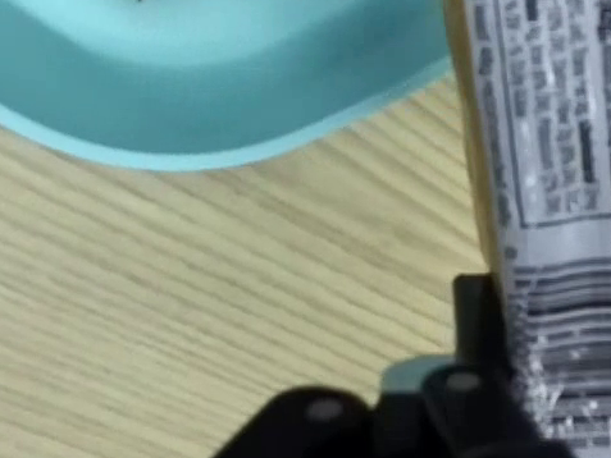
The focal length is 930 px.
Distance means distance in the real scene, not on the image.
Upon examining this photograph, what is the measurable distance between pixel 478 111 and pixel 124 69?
0.107m

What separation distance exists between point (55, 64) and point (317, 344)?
4.13 inches

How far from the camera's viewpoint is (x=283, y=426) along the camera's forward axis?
0.383 feet

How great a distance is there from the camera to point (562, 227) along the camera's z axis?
5.34 inches

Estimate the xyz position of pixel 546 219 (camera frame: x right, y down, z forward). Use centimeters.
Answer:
(3.6, -0.1, 13.6)

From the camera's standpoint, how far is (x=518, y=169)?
13.5 cm

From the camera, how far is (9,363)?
24.8cm

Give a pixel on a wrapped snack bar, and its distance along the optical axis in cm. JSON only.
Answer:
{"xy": [603, 87], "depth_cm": 12.8}

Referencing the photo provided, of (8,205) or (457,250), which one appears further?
(457,250)

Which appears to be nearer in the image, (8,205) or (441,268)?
(8,205)

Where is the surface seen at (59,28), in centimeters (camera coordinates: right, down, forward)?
(-5.3, -4.4, 21.5)

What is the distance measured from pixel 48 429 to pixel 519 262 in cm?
16.2

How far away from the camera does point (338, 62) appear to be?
8.62 inches

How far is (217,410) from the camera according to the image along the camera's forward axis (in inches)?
10.54

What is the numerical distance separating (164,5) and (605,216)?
12.3 centimetres

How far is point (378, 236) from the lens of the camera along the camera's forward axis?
0.256 meters

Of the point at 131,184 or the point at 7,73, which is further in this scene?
the point at 131,184

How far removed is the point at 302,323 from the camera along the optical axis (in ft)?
0.861
